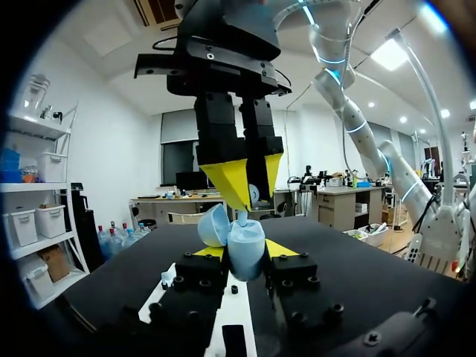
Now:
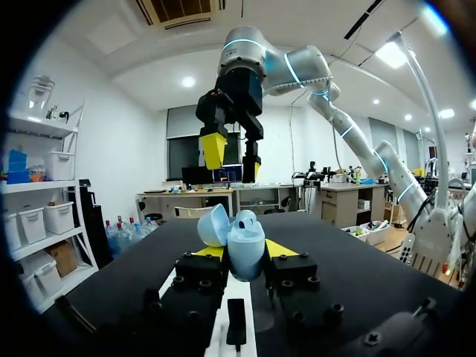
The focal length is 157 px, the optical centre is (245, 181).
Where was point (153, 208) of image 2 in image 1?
[147, 214]
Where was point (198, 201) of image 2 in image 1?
[192, 206]
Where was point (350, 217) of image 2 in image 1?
[348, 221]
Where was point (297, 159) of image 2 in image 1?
[293, 164]
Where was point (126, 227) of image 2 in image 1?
[119, 233]
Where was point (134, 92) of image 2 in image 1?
[129, 95]
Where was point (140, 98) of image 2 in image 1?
[134, 102]
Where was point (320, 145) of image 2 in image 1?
[315, 149]
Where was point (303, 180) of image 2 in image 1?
[299, 184]
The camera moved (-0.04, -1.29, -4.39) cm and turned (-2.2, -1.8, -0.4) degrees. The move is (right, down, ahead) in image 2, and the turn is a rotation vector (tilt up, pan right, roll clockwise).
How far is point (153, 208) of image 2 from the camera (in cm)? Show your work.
In image 1: (147, 214)
Lens distortion: too large to triangulate
Depth ≈ 262.4 cm
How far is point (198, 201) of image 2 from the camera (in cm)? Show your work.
In image 1: (192, 206)
Lens distortion: small
Without the rotation = (192, 206) rotated by (2.2, 1.8, 0.4) degrees = (198, 199)
Parallax in y = 199 − 201 = -2 px, too small to triangulate
Depth ≈ 277.8 cm
